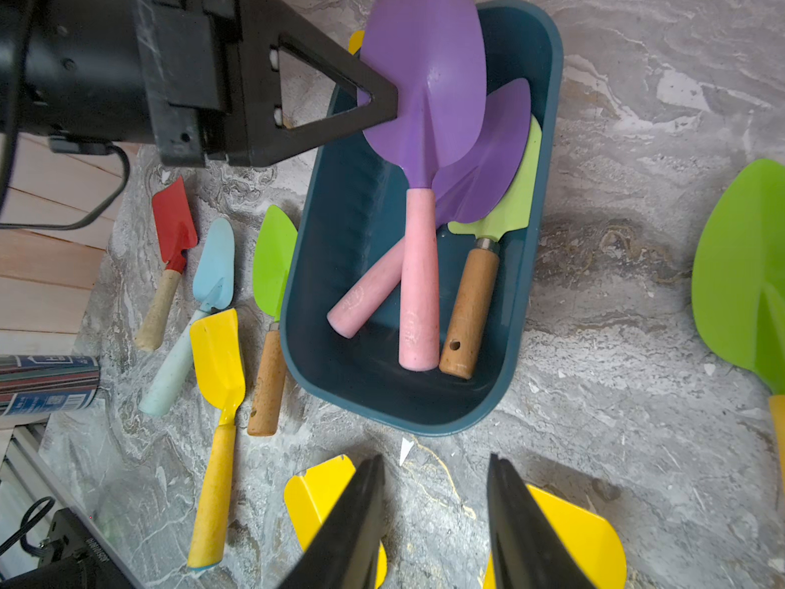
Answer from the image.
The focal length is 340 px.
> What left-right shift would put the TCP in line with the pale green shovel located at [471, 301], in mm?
right by 20 millimetres
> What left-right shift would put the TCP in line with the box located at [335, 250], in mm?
left by 81 millimetres
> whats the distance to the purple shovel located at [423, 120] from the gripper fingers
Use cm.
~16.9 centimetres
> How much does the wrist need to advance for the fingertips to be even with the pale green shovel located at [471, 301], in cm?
~12.6 centimetres
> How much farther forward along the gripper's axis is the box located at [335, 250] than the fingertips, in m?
~0.181 metres
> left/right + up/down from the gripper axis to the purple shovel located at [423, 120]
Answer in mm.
left by 10 millimetres; up by 81 millimetres
